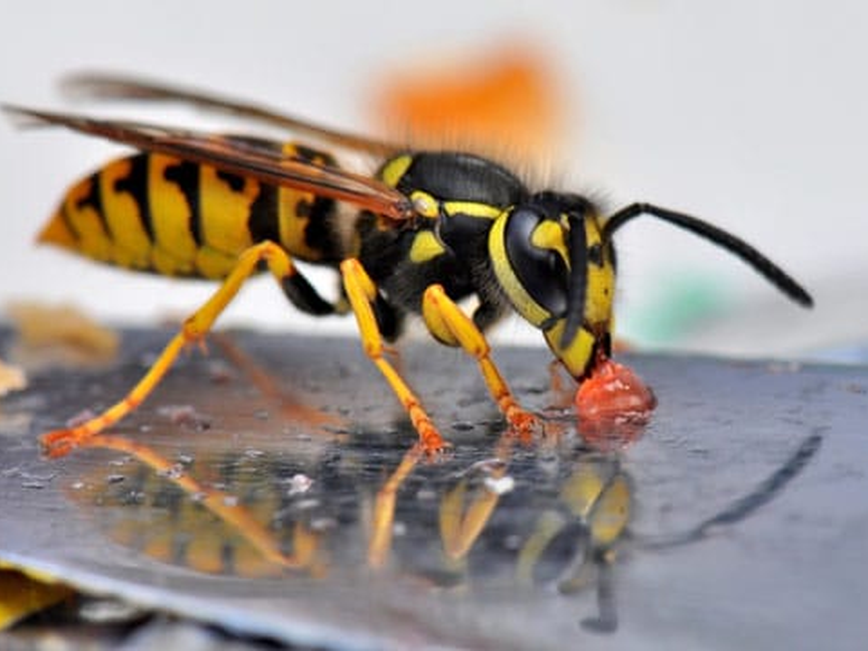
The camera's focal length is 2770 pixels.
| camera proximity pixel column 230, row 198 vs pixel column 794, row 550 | pixel column 794, row 550 |
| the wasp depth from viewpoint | 6.2cm |
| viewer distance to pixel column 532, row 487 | 4.6cm |
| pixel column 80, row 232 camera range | 6.5cm |
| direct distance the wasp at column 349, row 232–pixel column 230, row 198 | 0.3cm |
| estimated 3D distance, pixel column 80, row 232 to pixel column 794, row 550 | 2.8cm |
